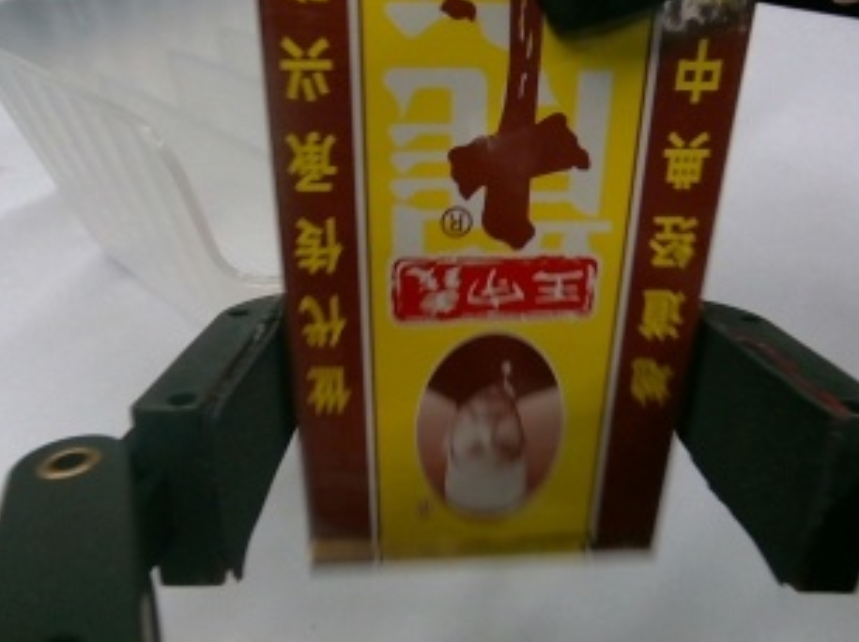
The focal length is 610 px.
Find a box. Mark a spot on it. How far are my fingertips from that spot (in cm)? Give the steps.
Where the fingertips would meet: pixel (477, 345), depth: about 11.4 cm
Box: pixel (502, 153), depth: about 7.3 cm
Forward = object depth - fingertip depth = 7.3 - 11.4 = -4.1 cm
Right of the fingertips: about 0.0 cm
Down from the fingertips: about -2.5 cm
Straight-line distance = sqrt(forward^2 + right^2 + down^2) = sqrt((-4.1)^2 + 0.0^2 + (-2.5)^2) = 4.8 cm
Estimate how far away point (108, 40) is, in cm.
22.2
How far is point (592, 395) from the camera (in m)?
0.083
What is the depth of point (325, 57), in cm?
6.8
